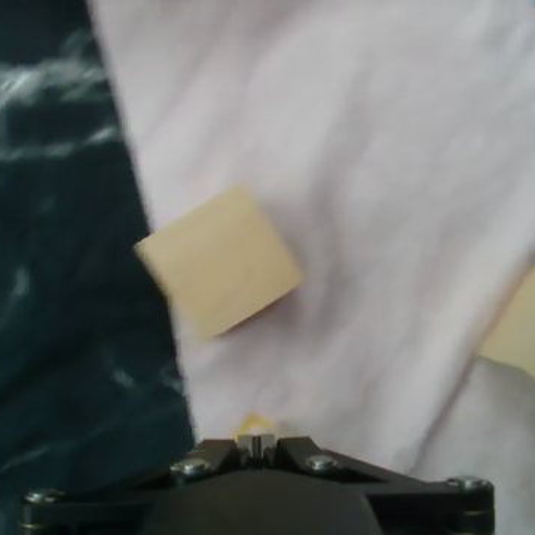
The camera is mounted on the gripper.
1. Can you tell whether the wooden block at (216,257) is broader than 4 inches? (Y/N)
N
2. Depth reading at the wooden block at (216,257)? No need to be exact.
Approximately 13 inches
